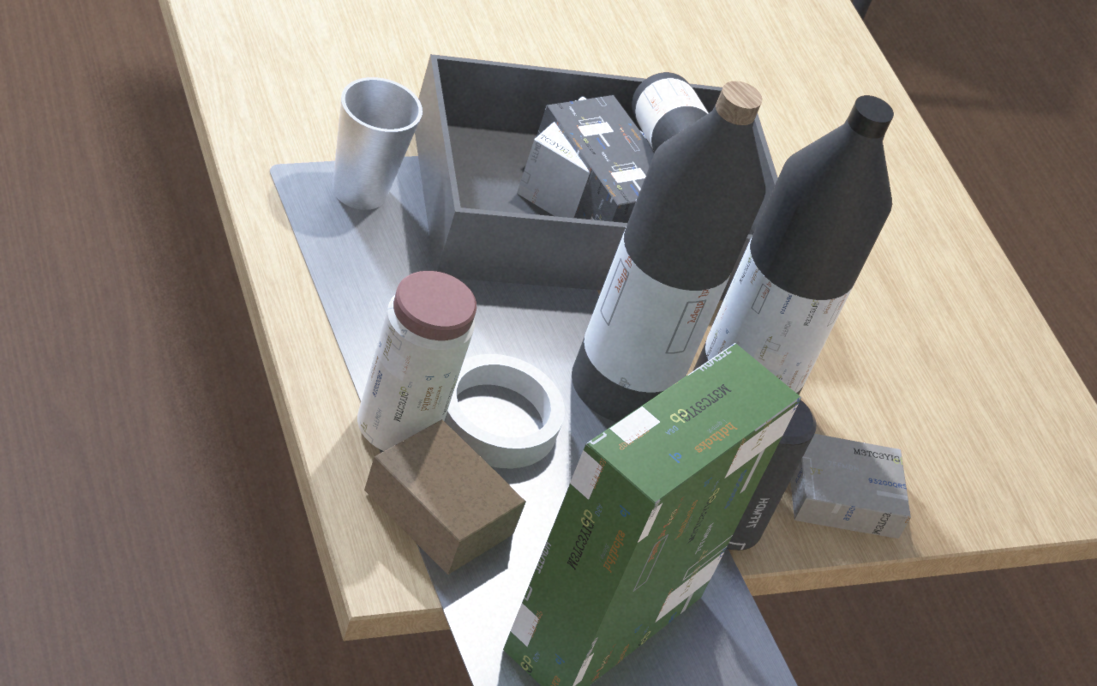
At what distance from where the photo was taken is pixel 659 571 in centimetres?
143.4

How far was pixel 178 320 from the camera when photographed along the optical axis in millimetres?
2860

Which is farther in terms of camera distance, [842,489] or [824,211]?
[842,489]

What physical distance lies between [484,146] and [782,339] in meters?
0.377

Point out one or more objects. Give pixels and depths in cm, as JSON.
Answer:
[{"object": "jar", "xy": [416, 358], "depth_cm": 151.7}]

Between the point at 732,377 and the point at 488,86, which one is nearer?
the point at 732,377

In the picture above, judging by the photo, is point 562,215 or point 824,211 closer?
point 824,211

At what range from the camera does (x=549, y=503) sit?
5.263 ft

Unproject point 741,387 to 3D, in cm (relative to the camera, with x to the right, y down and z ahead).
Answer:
(13.0, 3.0, 141.1)

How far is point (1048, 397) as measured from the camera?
1.840 metres

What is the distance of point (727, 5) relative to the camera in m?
2.134

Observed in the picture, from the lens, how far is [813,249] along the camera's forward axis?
1.575m

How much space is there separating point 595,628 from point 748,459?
155 millimetres

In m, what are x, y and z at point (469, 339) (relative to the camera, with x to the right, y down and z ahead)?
(-0.058, -0.002, 1.529)

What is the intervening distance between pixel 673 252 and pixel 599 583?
0.286 meters

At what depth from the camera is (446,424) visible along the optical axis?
1.578 meters

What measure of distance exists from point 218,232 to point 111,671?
77.2 cm

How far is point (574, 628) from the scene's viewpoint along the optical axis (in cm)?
142.8
